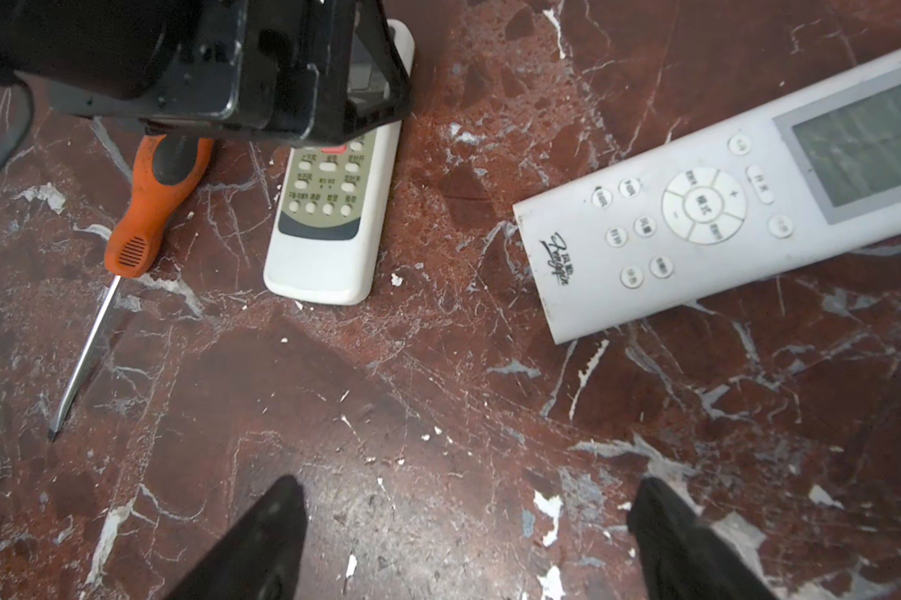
For the gripper to line up with the long remote seen at (781, 182), what vertical move in the gripper's frame is needed?
A) up 3.8 cm
B) down 3.8 cm
Answer: A
For the gripper to line up with the small remote seen at (328, 216), what vertical move in the gripper's frame is needed?
Answer: Up 0.5 cm.
State whether the orange-handled screwdriver seen at (152, 203) appears left or right of the gripper.
A) right
B) left
Answer: B
